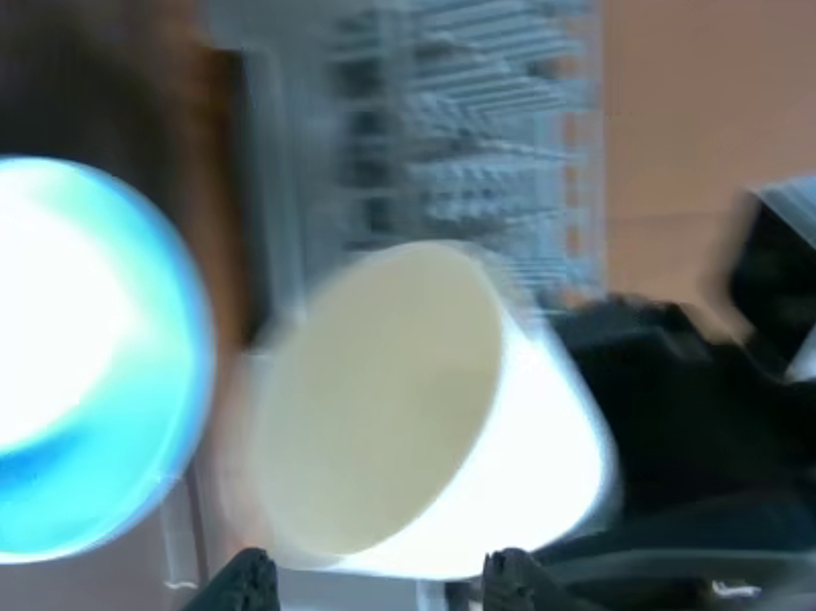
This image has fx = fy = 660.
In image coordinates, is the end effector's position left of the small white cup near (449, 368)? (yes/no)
yes

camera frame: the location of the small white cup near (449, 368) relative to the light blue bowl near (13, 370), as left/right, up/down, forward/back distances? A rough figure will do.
14 cm right, 0 cm up, 10 cm back

